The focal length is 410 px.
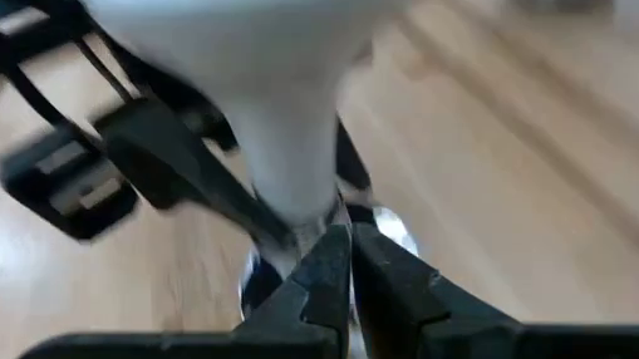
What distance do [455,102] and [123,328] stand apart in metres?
0.27

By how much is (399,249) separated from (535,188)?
18.2cm

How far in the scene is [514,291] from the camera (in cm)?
20.3

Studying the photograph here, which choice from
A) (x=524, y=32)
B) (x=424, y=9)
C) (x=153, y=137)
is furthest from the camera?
(x=424, y=9)

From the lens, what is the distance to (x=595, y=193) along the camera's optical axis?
0.23 meters

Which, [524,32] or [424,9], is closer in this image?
[524,32]

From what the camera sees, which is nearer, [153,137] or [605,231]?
[153,137]

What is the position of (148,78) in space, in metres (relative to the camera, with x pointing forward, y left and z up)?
(0.173, 0.073, 0.043)

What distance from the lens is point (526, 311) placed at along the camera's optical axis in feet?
0.64

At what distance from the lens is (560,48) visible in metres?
0.30

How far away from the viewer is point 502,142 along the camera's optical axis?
0.859ft

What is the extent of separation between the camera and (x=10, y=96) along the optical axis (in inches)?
19.43

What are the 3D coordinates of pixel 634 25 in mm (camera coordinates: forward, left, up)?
(297, -228, 111)

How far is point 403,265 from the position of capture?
0.08m

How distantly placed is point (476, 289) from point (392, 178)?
0.285 ft

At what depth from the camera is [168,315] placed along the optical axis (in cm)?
24.4

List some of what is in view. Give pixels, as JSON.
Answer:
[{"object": "socket", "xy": [394, 229]}]

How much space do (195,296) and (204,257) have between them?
0.03m
